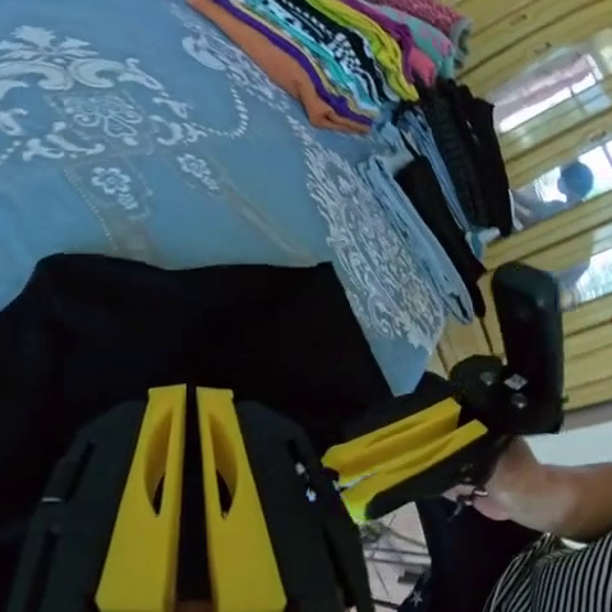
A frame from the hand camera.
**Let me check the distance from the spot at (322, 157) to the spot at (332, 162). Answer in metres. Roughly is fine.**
0.05 metres

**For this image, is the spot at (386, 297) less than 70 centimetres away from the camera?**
no

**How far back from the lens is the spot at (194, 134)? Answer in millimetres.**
693 millimetres

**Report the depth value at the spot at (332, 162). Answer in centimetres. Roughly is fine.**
111 centimetres

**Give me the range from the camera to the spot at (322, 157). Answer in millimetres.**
1067 millimetres

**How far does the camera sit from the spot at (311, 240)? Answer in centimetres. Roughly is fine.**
80 centimetres

